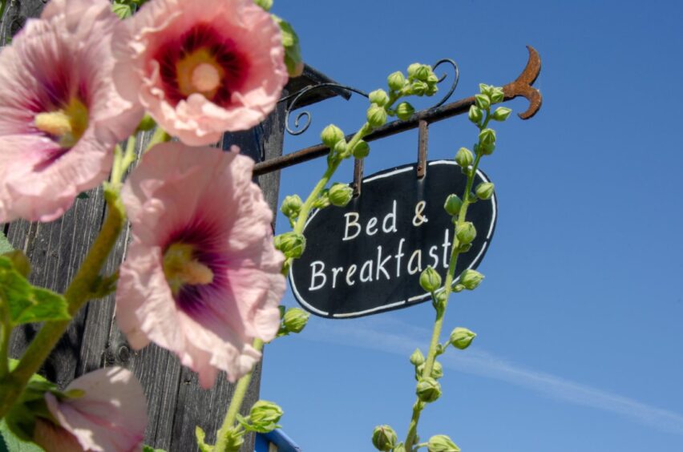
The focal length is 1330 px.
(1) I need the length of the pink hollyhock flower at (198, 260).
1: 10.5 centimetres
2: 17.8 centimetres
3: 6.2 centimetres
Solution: 1
